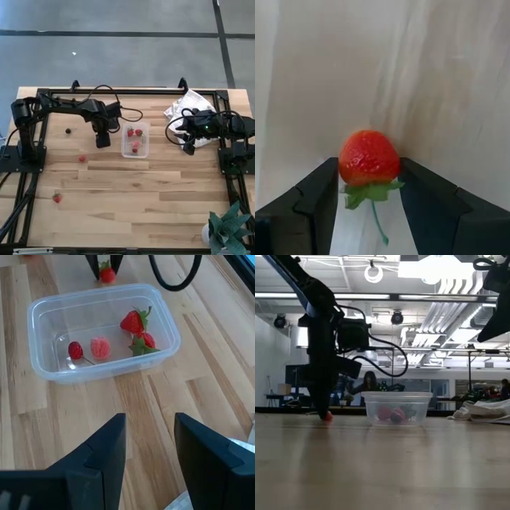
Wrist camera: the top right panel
(1) Note to self: check how much farther the surface at x=292, y=158 is from the camera than the surface at x=321, y=229.
Solution: 3.6 cm
(2) What's the distance to the red strawberry located at x=368, y=157 from the camera position?
Solution: 9.5 cm
(3) Along the viewing direction, how far away is the surface at x=270, y=129?
Solution: 9.8 cm
(4) What's nearer the camera in this picture, the surface at x=268, y=93 or the surface at x=320, y=191?
Solution: the surface at x=320, y=191
(5) Based on this photo, what's the distance between the surface at x=320, y=191 and the red strawberry located at x=368, y=157?
Solution: 3.0 cm
(6) Checking: how far is the surface at x=321, y=229 from the surface at x=270, y=129?
Solution: 5.4 cm
(7) Please determine how far apart the surface at x=268, y=93 and the surface at x=301, y=45 are.
Solution: 2.5 cm
